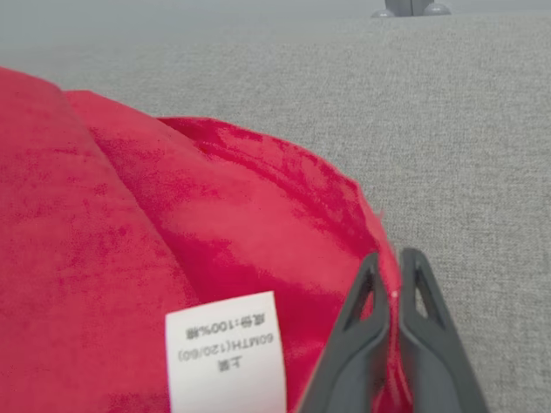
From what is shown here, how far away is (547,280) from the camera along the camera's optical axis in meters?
0.130

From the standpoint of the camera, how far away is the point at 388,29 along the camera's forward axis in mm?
291

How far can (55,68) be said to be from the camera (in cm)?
37.1

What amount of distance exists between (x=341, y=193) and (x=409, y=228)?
0.034 meters

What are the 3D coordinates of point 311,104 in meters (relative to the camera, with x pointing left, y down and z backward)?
(-0.019, -0.056, -0.238)

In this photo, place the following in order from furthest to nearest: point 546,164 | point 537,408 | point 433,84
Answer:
point 433,84, point 546,164, point 537,408

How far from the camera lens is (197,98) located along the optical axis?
27.2 cm

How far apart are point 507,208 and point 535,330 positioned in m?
0.052

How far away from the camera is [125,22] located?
0.749 m

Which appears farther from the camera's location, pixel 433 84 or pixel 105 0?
pixel 105 0

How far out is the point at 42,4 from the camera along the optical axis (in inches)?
30.73

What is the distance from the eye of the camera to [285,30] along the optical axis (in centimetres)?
33.0

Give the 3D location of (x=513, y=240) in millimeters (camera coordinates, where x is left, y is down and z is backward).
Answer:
(-87, 13, -144)

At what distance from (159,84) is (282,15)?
15.92 inches

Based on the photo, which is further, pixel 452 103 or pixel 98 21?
pixel 98 21

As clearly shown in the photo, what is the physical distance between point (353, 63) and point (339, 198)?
0.143 metres

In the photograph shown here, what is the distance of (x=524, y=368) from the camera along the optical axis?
0.378 ft

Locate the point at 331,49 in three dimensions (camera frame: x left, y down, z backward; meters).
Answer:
(-0.036, -0.103, -0.285)

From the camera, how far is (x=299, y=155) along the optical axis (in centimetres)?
16.6

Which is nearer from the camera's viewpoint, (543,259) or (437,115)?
(543,259)

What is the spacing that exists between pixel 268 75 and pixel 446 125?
12.2 centimetres

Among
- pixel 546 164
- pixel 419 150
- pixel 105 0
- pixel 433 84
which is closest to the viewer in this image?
pixel 546 164
